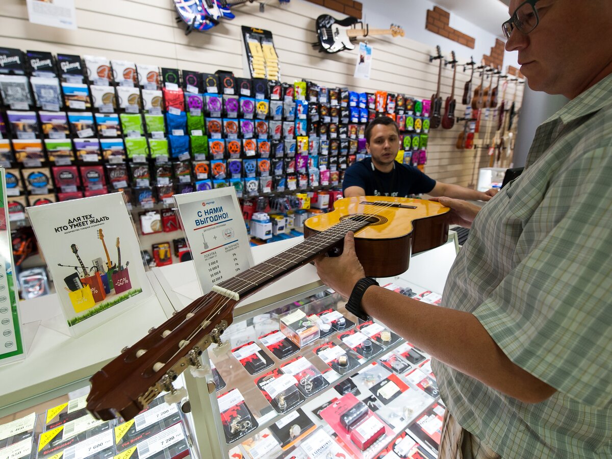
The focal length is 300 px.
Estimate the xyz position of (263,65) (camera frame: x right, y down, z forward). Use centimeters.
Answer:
(-43, -167, 303)

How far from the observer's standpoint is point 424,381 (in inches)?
65.9

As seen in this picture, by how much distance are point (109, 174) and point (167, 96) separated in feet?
2.57

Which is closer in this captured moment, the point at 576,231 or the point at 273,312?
the point at 576,231

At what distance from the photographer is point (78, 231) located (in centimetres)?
71

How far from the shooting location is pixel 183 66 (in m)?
2.75

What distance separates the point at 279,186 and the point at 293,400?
2355 mm

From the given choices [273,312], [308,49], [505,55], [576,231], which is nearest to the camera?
[576,231]

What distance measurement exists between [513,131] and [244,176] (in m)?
7.00

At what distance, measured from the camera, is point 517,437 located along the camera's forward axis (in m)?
0.64

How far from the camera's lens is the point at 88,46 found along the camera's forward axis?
2.33m

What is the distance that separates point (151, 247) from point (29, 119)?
126cm

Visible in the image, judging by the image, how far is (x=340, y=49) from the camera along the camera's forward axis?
3.58 metres

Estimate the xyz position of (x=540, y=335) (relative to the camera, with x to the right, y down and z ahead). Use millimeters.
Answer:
(333, 151, 423)

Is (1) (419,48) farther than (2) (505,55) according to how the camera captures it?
No

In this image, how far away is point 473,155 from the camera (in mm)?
6395

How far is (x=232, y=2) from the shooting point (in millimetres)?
2715

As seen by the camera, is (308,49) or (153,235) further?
(308,49)

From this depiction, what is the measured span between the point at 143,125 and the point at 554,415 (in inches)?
114

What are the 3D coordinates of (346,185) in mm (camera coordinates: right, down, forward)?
(347, -378, 2586)

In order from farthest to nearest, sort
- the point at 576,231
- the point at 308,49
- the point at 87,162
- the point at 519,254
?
the point at 308,49, the point at 87,162, the point at 519,254, the point at 576,231

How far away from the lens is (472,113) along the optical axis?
576 cm

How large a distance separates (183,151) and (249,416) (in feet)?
7.22
